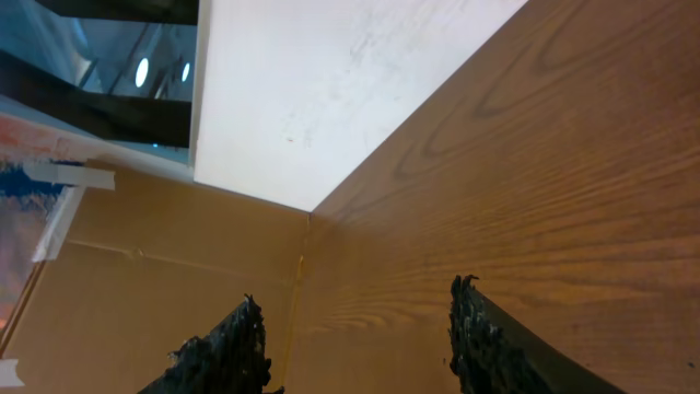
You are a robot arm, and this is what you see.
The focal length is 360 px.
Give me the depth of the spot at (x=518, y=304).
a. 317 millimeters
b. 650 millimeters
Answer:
a
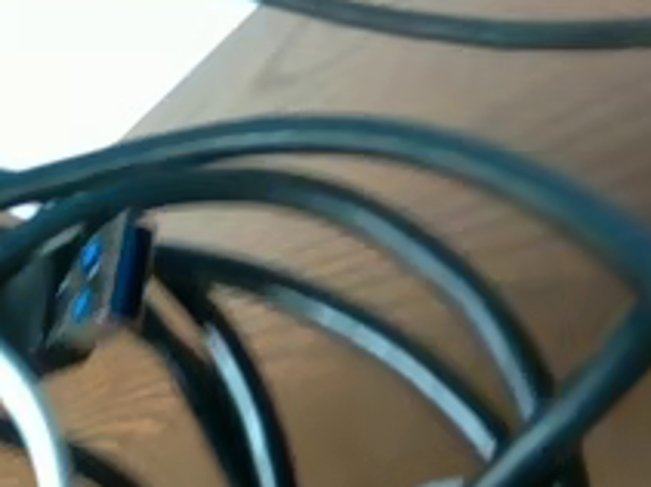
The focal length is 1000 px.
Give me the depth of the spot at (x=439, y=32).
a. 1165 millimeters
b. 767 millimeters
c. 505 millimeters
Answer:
c
